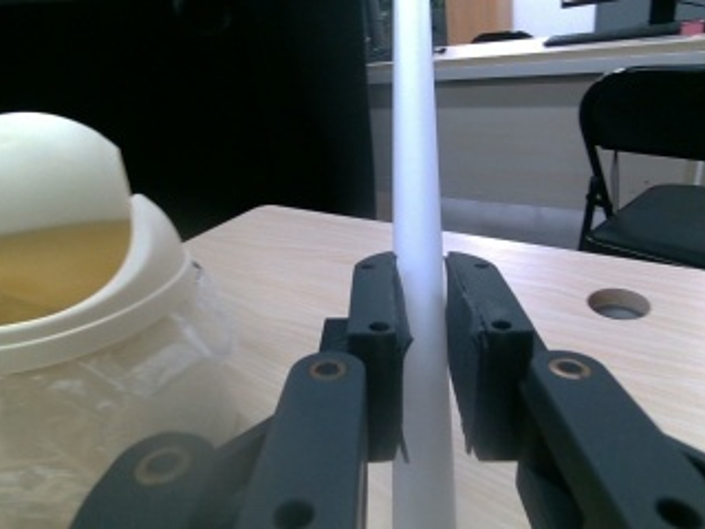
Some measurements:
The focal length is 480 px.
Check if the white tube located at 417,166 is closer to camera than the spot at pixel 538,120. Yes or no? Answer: yes
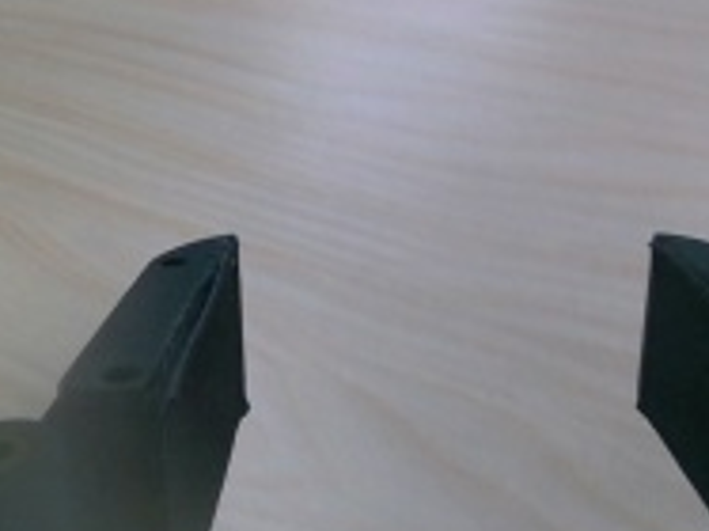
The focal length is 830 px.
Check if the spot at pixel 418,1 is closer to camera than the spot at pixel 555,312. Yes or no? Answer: no
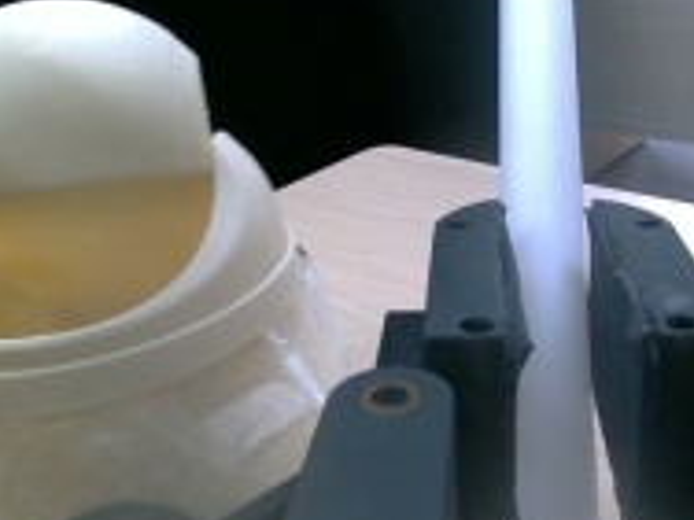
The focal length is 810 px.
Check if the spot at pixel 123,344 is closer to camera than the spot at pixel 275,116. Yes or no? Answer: yes
